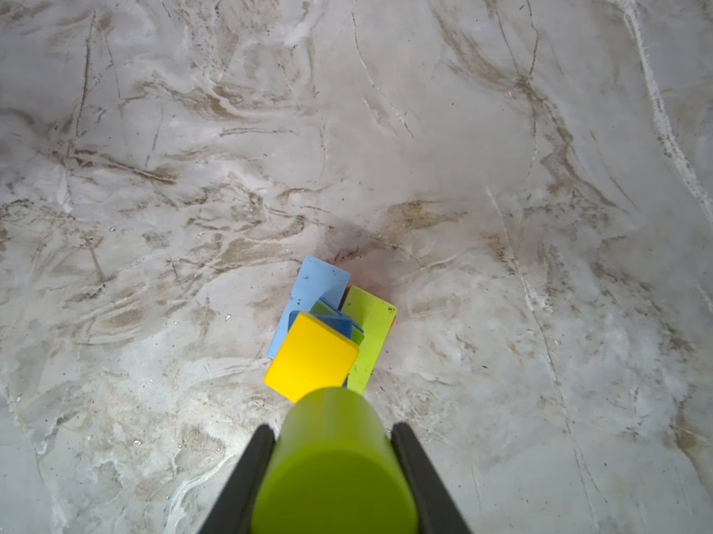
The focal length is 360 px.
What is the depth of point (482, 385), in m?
0.246
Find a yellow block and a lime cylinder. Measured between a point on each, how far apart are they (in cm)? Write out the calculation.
Yellow block: pixel (317, 355), depth ≈ 14.6 cm
Lime cylinder: pixel (300, 525), depth ≈ 6.4 cm
Gap across the image ≈ 0.4 cm
Depth gap = 14.6 - 6.4 = 8.2 cm
Total distance = √(gap across the image² + depth gap²) = √(0.4² + 8.2²) = 8.2 cm
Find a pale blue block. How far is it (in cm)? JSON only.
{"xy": [321, 280], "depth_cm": 20.9}
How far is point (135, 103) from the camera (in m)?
0.266
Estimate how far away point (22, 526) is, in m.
0.242
